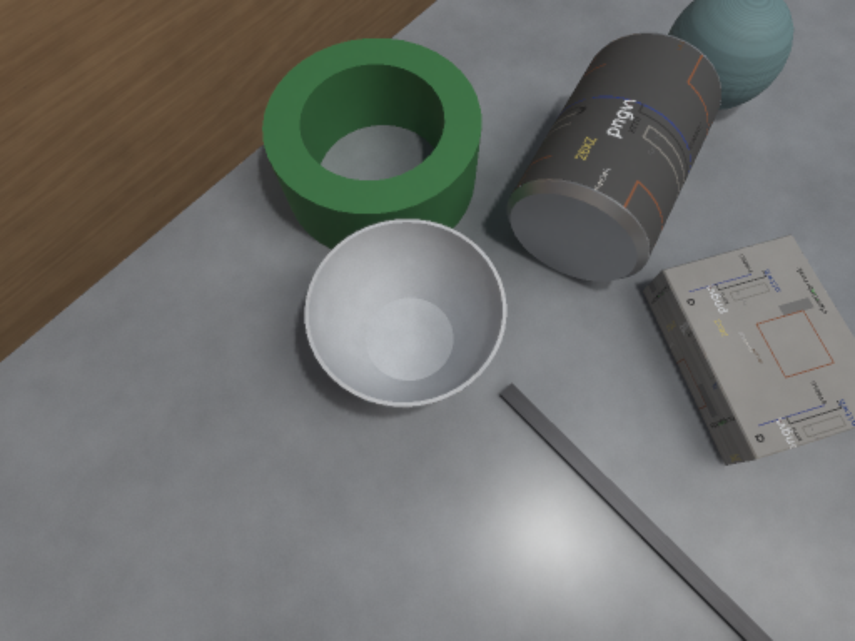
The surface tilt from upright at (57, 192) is 0°.
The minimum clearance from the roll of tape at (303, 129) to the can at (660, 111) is 1.0 inches.
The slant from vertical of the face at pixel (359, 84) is 0°.
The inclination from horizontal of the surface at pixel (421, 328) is 0°.
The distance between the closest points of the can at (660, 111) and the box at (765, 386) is 0.4 inches.
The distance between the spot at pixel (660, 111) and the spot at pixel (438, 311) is 5.6 inches.
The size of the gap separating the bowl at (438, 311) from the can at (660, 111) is 1.2 inches.
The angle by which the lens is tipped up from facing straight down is 21°.
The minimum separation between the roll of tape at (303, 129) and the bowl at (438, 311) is 0.2 inches.
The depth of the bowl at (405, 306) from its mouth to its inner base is 1.7 inches.
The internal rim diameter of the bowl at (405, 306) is 3.4 inches.
